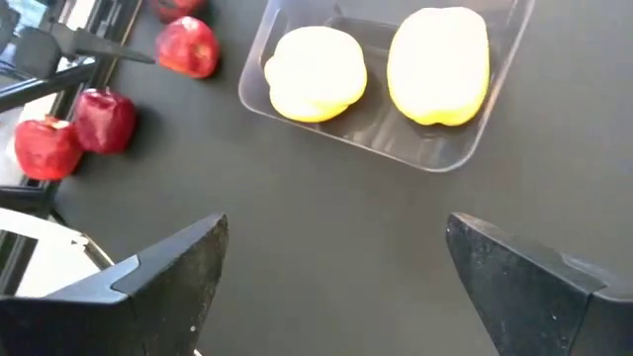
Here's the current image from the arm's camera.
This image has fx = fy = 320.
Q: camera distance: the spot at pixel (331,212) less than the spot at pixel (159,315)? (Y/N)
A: N
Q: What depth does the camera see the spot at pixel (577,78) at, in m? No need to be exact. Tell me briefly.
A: Close to 0.25 meters.
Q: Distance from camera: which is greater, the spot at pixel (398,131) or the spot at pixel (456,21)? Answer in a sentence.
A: The spot at pixel (398,131) is further.
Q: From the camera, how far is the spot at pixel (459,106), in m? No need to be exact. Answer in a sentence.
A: I'd say 0.22 meters.
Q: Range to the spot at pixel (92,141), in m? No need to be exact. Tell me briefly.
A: Somewhere near 0.43 meters.
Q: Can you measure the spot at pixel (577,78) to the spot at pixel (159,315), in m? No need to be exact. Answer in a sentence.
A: It comes to 0.32 meters.
